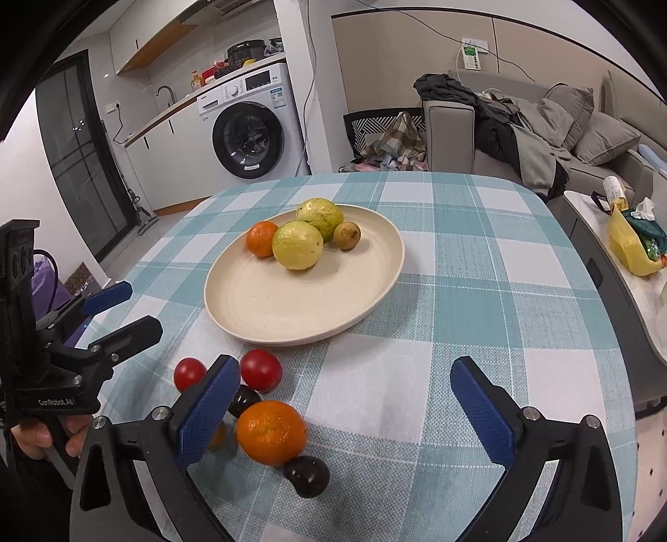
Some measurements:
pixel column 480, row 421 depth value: 2.9 in
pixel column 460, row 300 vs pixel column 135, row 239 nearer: pixel column 460, row 300
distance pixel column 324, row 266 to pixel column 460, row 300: 5.5 in
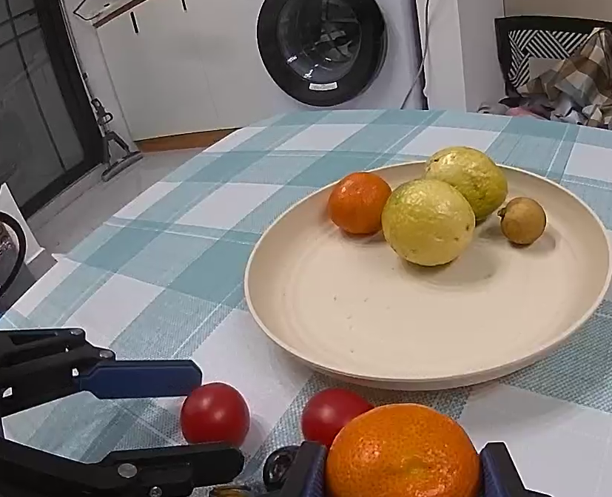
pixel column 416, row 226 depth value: 9.3 in
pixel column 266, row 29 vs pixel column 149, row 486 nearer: pixel column 149, row 486
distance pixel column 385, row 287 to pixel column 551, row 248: 4.1 in
